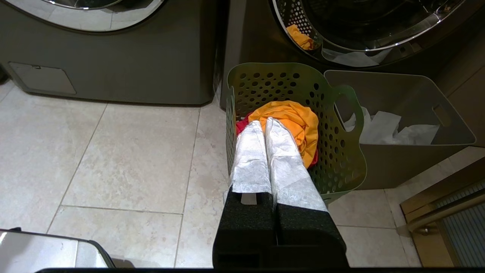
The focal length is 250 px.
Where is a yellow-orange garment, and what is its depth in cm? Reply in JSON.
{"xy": [297, 116], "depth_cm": 66.2}
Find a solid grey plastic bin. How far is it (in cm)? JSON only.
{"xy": [399, 94], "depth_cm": 80.6}
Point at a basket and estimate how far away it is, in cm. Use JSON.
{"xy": [262, 82], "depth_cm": 71.5}
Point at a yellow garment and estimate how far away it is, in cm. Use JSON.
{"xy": [302, 39], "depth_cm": 67.4}
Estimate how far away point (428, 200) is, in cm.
72.0
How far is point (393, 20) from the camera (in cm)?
65.1
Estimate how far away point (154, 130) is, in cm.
85.8
